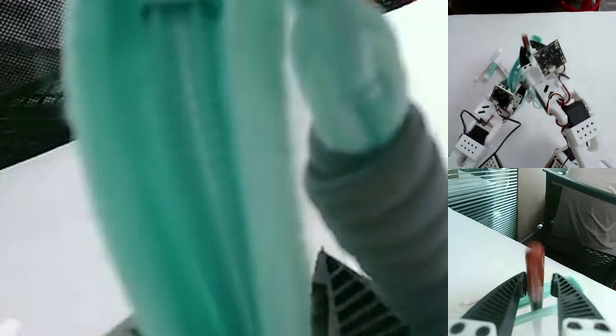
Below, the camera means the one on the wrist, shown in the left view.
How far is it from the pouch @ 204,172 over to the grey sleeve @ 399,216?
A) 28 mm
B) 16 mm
A
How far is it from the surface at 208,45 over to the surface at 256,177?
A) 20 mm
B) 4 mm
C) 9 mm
A
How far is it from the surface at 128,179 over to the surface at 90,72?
15 mm
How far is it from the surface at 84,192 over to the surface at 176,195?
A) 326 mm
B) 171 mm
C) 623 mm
A
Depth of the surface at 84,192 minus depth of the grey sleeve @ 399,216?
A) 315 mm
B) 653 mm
A
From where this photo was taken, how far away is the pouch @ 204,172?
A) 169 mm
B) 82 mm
B
